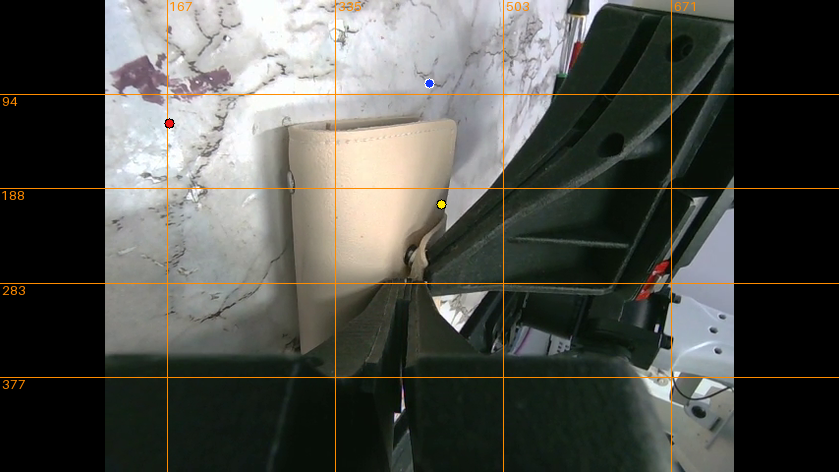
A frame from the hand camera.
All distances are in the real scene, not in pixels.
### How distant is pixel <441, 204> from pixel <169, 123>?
The 3D distance between pixel <169, 123> and pixel <441, 204> comes to 10 cm.

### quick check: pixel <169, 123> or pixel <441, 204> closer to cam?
From the camera's viewpoint, the closer of pixel <169, 123> and pixel <441, 204> is pixel <169, 123>.

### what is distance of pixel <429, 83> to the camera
Pixel <429, 83> appears at a camera distance of 18 cm.

